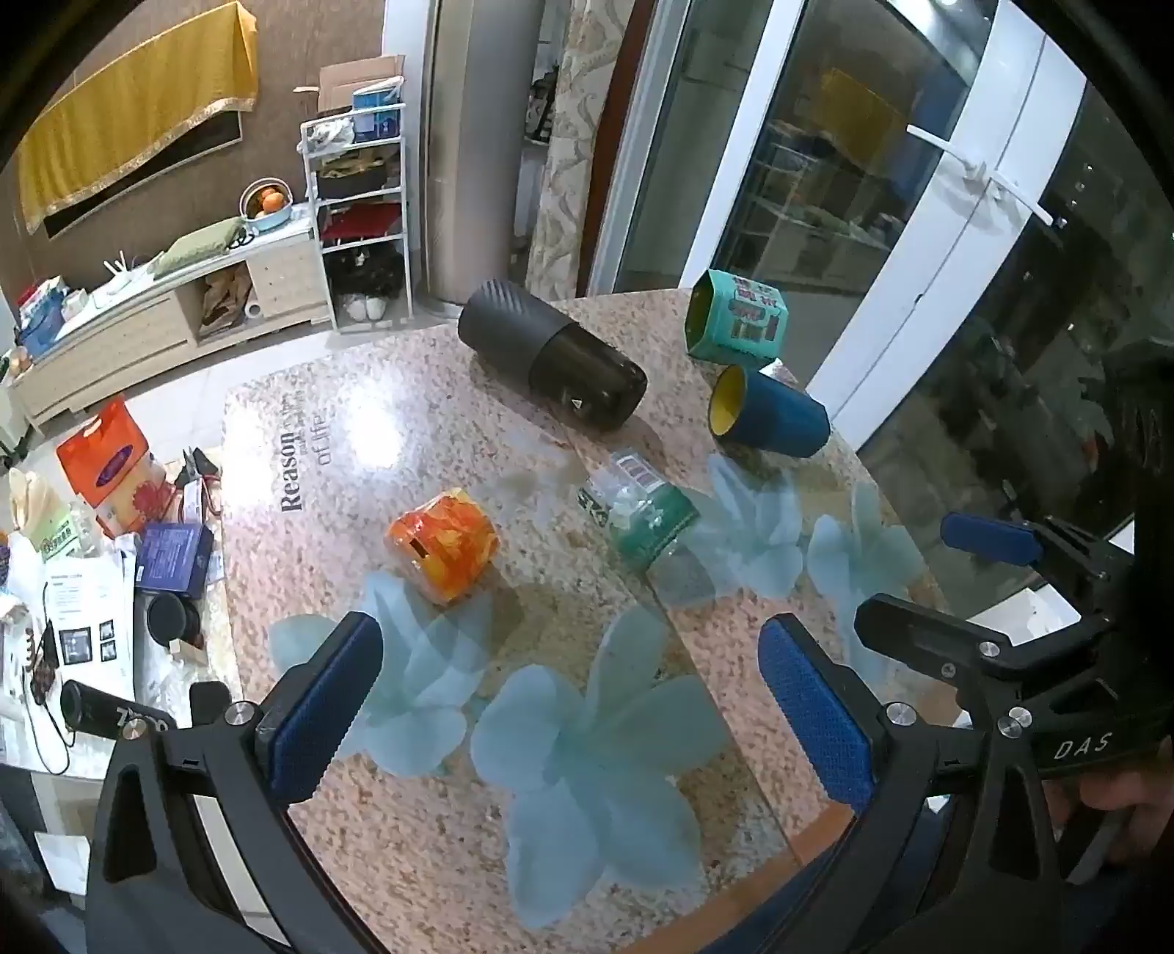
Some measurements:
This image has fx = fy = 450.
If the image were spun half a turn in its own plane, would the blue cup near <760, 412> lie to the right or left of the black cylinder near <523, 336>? Left.
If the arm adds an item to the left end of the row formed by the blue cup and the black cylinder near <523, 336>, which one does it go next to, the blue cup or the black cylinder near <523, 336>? The black cylinder.
